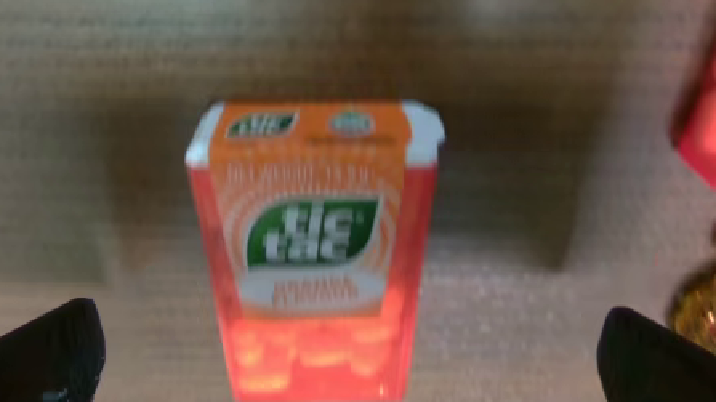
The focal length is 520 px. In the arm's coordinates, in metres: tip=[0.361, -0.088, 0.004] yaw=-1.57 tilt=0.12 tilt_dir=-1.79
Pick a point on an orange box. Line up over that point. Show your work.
Orange box: pixel (314, 258)
Going straight down, the gripper lands at: (340, 337)
Gap right in the image ≈ -0.004 m
Gap up in the image ≈ 0.021 m
Image right, in the arm's axes = (cos(yaw), sin(yaw)) = (cos(-1.57), sin(-1.57)) = (0.001, -1.000)
Image up, in the arm's axes = (-sin(yaw), cos(yaw)) = (1.000, 0.001)
Move = gap right × image right + gap up × image up = -0.004 × (0.001, -1.000) + 0.021 × (1.000, 0.001) = (0.021, 0.004) m
Goal = tip + move = (0.361, -0.088) + (0.021, 0.004) = (0.382, -0.084) m
Length of the move = √(0.021² + 0.004²) = 0.021 m
Lined up already (within 0.02 m)? 0.021 ≥ 0.02, so no
